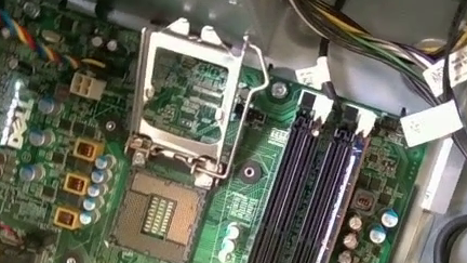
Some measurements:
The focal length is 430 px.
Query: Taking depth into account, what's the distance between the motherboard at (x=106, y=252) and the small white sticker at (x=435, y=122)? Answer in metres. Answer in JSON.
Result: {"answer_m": 0.173}
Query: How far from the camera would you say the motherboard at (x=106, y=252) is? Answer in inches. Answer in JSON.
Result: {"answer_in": 8.8}
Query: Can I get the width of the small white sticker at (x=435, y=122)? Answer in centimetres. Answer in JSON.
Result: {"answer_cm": 1.3}
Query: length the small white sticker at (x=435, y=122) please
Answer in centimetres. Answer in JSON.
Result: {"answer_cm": 2.4}
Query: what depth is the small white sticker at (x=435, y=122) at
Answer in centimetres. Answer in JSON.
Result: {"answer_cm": 18.1}
